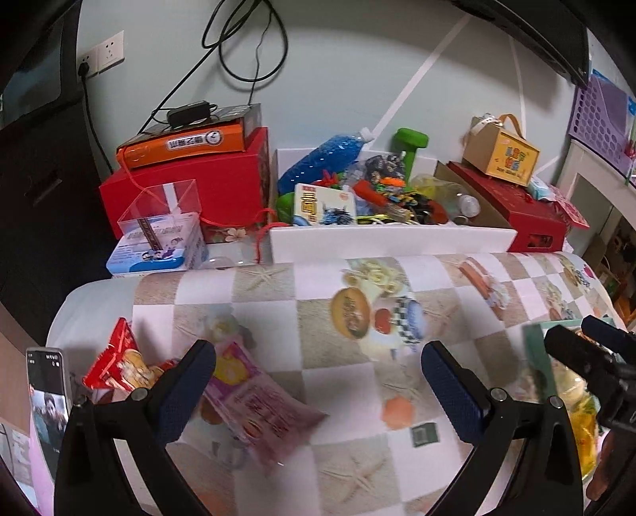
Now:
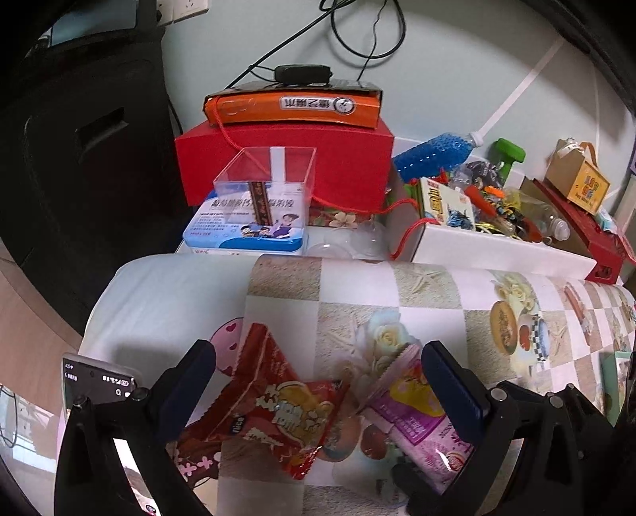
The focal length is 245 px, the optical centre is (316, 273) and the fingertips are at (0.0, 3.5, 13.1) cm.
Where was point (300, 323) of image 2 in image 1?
[163, 321]
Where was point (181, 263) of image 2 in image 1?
[106, 286]
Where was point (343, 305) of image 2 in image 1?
[190, 305]
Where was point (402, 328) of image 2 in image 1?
[233, 320]
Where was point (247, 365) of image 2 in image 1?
[114, 343]
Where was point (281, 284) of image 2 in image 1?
[152, 295]
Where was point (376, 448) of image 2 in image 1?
[212, 415]
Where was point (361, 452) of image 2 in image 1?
[201, 417]
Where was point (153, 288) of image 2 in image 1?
[86, 306]
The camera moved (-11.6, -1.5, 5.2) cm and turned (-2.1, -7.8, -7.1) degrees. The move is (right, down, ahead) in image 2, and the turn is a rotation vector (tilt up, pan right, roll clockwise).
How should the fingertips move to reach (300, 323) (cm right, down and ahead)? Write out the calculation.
In image 1: (163, 321)
Lens distortion: too large to triangulate
Depth by eye ≈ 17.4 cm
Right of the camera = (x - centre x) · depth / focal length = (300 - 316) · 17.4 / 245 = -1.1 cm
Down from the camera = (y - centre y) · depth / focal length = (323 - 273) · 17.4 / 245 = 3.6 cm
Offset = (right, down, depth) - fingertips = (-1.1, 3.6, 17.4) - (0.0, 3.5, 13.1) = (-1.1, 0.1, 4.3) cm
If I closed now, would that point be between the fingertips? no
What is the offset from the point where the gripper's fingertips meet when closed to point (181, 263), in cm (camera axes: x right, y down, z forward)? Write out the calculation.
In image 1: (106, 286)
Lens distortion: too large to triangulate
Depth by eye ≈ 23.6 cm
Right of the camera ≈ -14.6 cm
Down from the camera ≈ -1.0 cm
Offset = (right, down, depth) - fingertips = (-14.6, -1.0, 23.6) - (0.0, 3.5, 13.1) = (-14.6, -4.5, 10.5) cm
If I closed now, would that point be between the fingertips? no
